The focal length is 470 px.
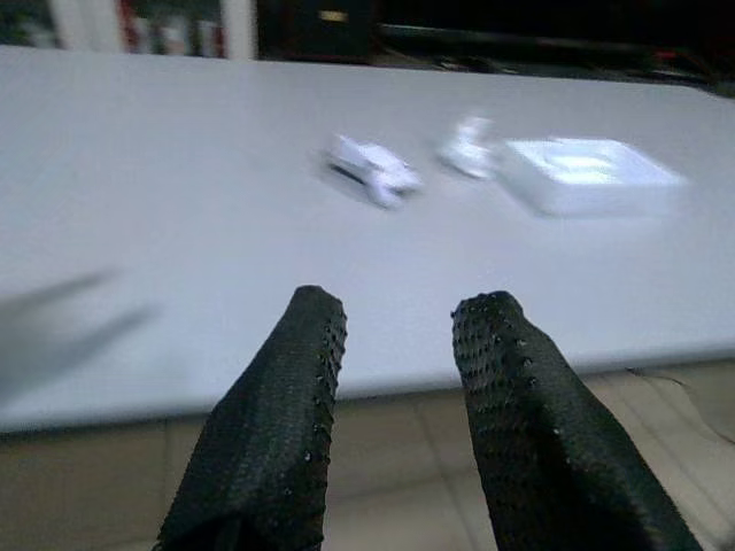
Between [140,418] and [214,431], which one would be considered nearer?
[214,431]

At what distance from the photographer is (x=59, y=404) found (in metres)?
0.21

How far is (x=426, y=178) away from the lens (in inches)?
17.43

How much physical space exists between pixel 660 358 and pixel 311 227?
0.814ft

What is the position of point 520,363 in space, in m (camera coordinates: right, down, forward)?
(0.024, 0.015, 0.072)

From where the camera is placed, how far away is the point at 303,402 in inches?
2.52

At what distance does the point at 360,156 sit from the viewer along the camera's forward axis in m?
0.41

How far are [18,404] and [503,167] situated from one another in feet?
1.32

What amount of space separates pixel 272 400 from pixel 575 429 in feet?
0.13

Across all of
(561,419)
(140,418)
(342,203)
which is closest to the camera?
(561,419)

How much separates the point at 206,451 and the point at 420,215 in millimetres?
337

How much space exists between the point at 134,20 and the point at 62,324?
107.8 cm

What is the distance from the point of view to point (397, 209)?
0.39 meters

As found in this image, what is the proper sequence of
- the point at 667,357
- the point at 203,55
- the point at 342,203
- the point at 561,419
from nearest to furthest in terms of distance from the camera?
the point at 561,419, the point at 667,357, the point at 342,203, the point at 203,55

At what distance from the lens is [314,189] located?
407 millimetres

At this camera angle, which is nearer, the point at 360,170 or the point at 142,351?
the point at 142,351

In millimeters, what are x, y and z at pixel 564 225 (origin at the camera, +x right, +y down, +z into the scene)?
(167, -36, 397)

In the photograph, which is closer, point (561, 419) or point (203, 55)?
point (561, 419)

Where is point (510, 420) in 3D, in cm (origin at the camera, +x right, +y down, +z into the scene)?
(2.2, 2.3, 7.1)

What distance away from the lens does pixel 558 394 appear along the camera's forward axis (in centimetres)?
6.6

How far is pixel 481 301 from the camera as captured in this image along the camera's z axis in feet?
0.31

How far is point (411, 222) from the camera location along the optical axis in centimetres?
37.4
